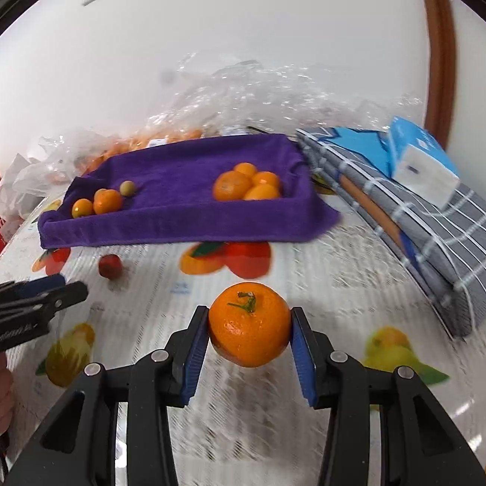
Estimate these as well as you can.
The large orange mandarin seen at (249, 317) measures 4.0 cm across.
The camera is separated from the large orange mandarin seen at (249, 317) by 10.3 cm.
